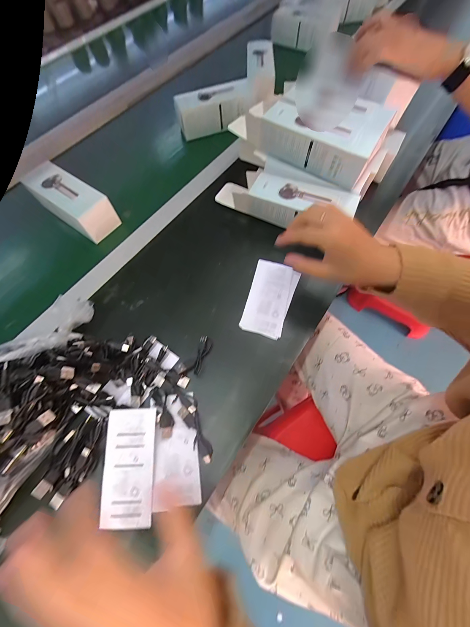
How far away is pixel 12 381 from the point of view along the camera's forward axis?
285 mm

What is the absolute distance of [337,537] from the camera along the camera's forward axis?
35.9 centimetres

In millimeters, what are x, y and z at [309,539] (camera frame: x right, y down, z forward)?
(109, 328, 377)

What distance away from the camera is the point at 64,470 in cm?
28.9

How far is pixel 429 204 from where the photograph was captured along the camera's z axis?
73.2 cm

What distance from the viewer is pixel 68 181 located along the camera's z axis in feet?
1.429

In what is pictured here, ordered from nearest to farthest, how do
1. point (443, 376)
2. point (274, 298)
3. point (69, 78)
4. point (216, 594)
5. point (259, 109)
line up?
point (216, 594)
point (274, 298)
point (259, 109)
point (69, 78)
point (443, 376)

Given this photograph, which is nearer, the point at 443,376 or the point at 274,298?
the point at 274,298

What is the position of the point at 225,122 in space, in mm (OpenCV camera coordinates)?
(-20, -406, 553)

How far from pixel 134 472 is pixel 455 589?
29.3 cm

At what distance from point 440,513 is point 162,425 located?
0.282 metres

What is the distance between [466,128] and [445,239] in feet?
1.031

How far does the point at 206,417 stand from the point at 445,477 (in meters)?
0.248

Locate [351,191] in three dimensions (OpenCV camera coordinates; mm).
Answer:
(178, -186, 396)

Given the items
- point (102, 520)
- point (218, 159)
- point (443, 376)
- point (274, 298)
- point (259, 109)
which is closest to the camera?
point (102, 520)

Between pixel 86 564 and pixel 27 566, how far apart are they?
4.0 cm

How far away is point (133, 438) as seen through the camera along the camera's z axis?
11.91 inches

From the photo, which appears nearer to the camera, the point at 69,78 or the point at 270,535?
the point at 270,535

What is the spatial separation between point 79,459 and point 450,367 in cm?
142.7

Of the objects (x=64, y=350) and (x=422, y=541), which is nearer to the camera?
(x=422, y=541)

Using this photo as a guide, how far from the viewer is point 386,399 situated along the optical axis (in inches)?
18.01

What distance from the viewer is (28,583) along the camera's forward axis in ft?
0.565

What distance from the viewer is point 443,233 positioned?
0.724 metres
